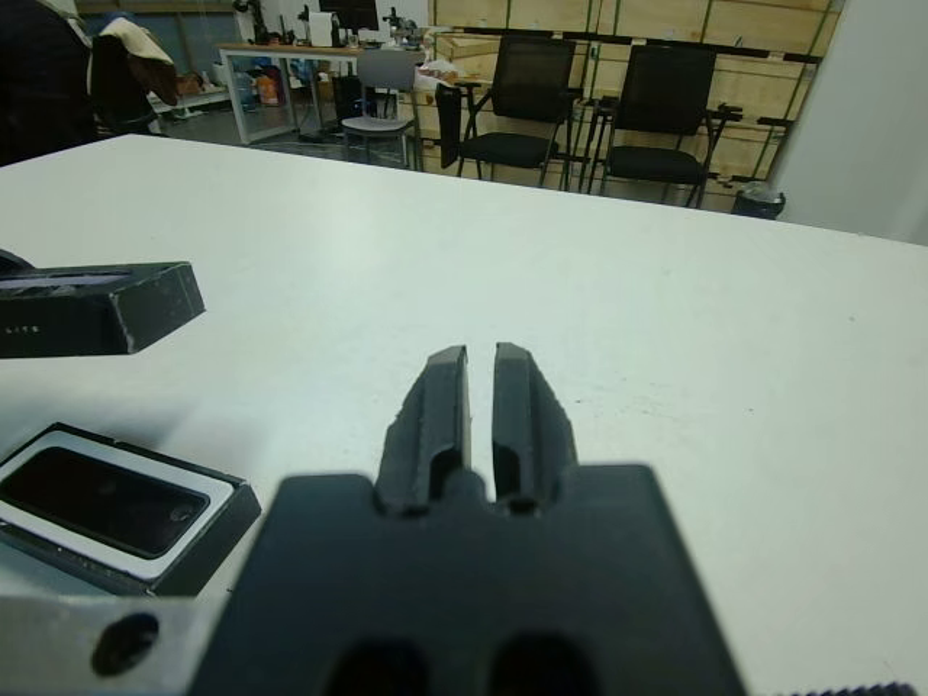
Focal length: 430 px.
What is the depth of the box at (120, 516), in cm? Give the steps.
Actual size ≈ 5.5 cm
Opposite edges: (99, 586), (142, 449)
Size in pixels = √((142 − 99)² + (586 − 449)²) = 144 px
Depth = focal length × actual size / size in pixels = 430 × 5.5 / 144 = 16.4 cm
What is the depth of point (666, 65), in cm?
214.1
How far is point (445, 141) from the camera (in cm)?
230.1
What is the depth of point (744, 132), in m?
2.329
